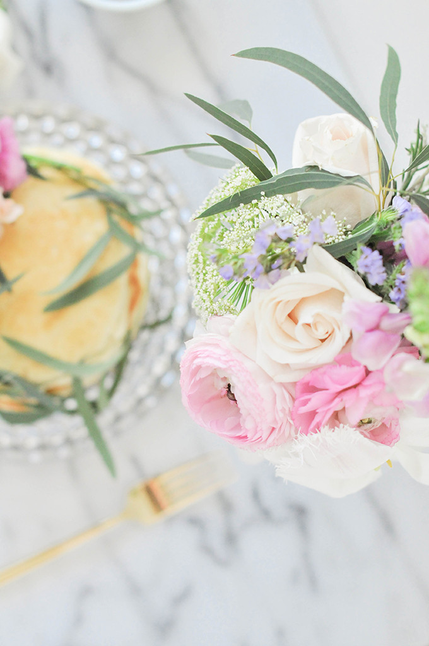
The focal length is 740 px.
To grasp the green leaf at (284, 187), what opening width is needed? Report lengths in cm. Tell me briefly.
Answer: Measured across, the green leaf at (284, 187) comes to 1.1 cm.
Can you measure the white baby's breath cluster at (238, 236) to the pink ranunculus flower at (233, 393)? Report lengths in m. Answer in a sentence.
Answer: The distance of the white baby's breath cluster at (238, 236) from the pink ranunculus flower at (233, 393) is about 0.084 m.
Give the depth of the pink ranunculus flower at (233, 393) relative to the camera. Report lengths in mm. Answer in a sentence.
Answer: The pink ranunculus flower at (233, 393) has a depth from the camera of 400 mm.
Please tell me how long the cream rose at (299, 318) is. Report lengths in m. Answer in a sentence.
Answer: At full length, the cream rose at (299, 318) measures close to 0.066 m.
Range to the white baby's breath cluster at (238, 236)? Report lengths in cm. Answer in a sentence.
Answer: The camera is separated from the white baby's breath cluster at (238, 236) by 39.2 cm.
